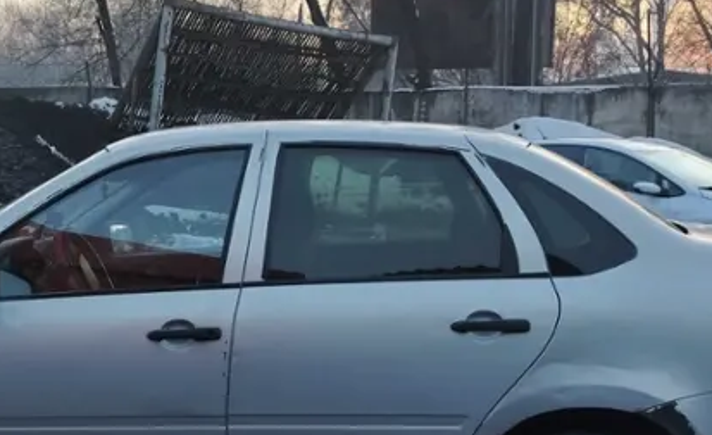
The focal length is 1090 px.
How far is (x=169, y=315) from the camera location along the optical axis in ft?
12.1

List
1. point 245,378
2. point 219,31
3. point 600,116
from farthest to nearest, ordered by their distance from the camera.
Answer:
point 600,116 > point 219,31 > point 245,378

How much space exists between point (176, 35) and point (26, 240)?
25.0 ft

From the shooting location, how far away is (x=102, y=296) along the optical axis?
3769 mm

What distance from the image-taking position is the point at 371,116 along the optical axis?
19161 millimetres

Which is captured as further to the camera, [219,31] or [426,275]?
[219,31]

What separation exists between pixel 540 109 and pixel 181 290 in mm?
19370

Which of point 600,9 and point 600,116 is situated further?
point 600,9

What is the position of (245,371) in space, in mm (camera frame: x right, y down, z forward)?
(-375, 524, 3661)

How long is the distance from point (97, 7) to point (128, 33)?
10.9 feet

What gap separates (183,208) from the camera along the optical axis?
3937 millimetres

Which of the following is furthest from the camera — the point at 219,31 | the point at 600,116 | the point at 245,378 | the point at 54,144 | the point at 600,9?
the point at 600,9

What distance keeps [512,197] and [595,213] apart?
284 millimetres

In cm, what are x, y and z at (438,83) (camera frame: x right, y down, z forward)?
(296, -484, 4016)

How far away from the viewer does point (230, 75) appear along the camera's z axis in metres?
12.2

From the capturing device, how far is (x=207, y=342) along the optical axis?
12.0 ft

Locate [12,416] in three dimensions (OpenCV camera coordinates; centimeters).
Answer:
(-121, 70, 372)

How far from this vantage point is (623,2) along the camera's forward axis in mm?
31988

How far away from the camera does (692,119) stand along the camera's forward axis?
21568 millimetres

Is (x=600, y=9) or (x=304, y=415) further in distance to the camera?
(x=600, y=9)

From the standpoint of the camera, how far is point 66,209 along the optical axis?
3931 mm

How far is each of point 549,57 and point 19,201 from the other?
26671mm

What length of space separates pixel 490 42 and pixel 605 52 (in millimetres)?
29123
